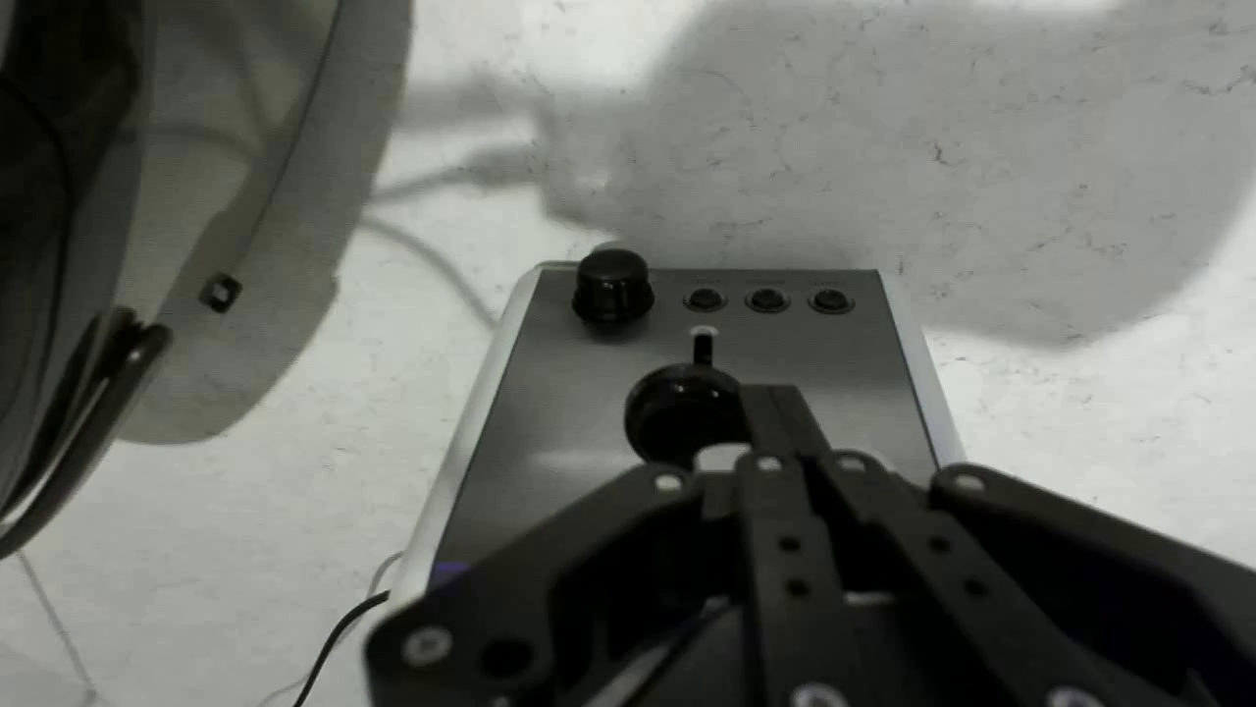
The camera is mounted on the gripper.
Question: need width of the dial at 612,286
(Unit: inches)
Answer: approximately 1.0 in

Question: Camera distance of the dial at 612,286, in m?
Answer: approximately 0.244 m

